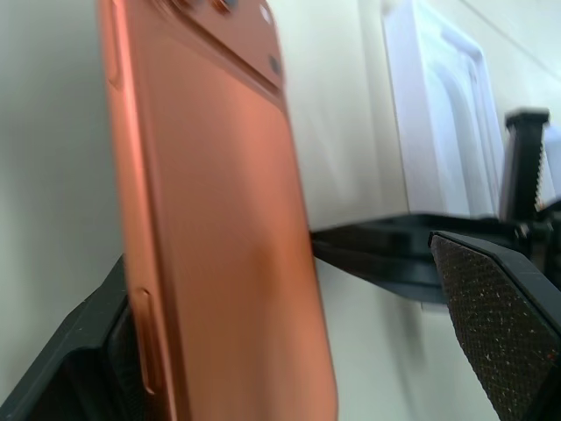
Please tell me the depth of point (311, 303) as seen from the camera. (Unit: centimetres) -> Point (311, 303) has a depth from the camera of 12.0 centimeters.
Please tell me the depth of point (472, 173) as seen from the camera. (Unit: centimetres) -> Point (472, 173) has a depth from the camera of 24.4 centimeters.
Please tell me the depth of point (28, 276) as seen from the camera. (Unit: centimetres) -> Point (28, 276) has a depth from the camera of 8.2 centimeters.
